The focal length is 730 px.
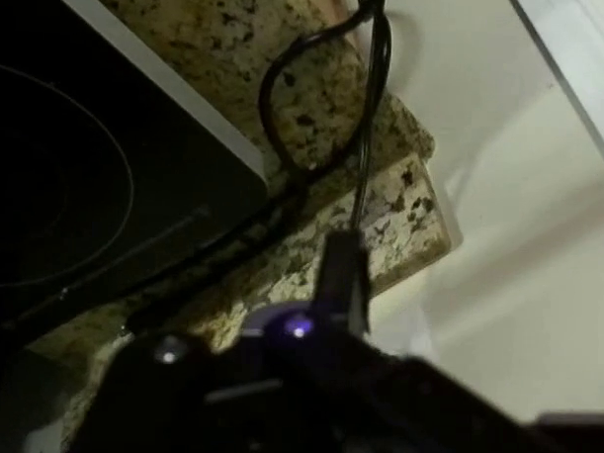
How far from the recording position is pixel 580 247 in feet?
1.580

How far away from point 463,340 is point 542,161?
15.4 centimetres

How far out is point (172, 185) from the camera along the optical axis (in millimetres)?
521

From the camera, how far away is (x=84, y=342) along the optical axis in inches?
28.90

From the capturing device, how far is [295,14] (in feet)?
1.658

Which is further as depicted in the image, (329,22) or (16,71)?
(329,22)

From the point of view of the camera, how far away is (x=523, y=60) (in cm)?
61.1

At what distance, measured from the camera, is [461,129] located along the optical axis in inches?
24.33

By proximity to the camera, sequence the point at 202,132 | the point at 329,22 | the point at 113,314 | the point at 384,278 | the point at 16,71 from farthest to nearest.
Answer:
the point at 113,314 > the point at 384,278 > the point at 329,22 > the point at 202,132 > the point at 16,71

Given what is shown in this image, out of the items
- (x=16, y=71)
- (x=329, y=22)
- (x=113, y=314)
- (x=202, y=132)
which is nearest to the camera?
(x=16, y=71)

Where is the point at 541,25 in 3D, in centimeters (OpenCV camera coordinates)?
(20.7, -17.6, 60.4)

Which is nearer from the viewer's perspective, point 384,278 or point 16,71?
point 16,71

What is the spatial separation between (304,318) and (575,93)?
0.488 metres

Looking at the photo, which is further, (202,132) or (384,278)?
(384,278)

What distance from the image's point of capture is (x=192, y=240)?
0.562 meters

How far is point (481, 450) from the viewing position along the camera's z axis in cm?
8.0

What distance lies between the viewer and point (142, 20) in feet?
1.630

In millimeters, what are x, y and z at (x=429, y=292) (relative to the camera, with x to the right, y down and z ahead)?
(97, 50, 548)

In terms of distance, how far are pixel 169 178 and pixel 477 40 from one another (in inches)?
12.82

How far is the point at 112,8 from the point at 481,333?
1.074ft

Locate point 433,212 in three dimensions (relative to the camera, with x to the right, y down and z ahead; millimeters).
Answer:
(103, -11, 560)

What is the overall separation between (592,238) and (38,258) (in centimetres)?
39.2
